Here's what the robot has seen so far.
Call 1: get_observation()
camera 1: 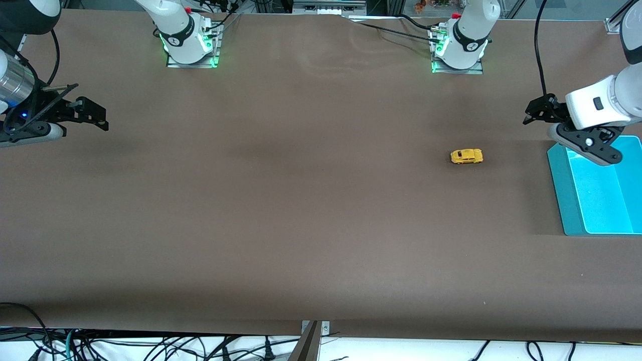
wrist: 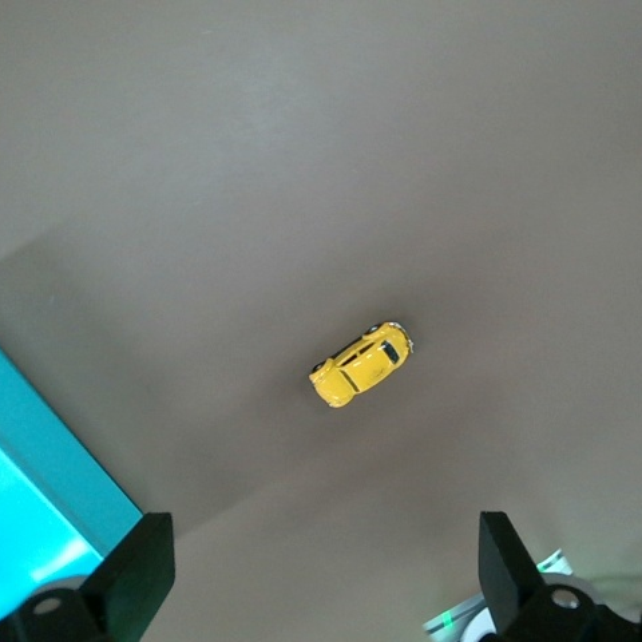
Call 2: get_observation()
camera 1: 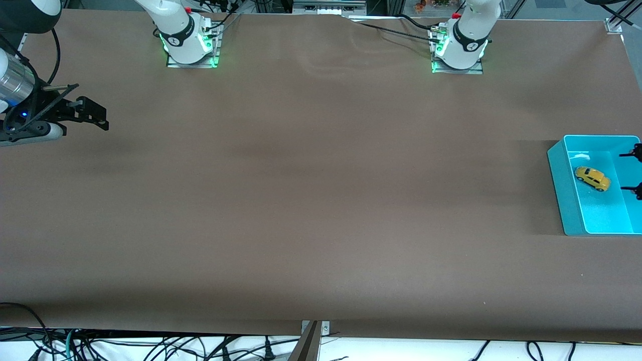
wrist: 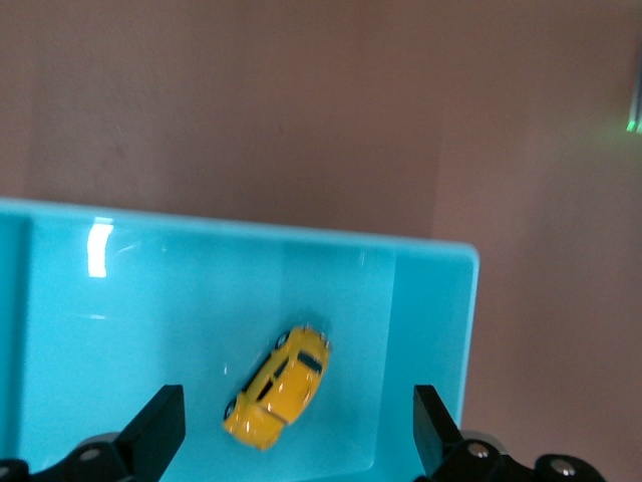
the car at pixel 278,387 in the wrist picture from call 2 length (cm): 10.3
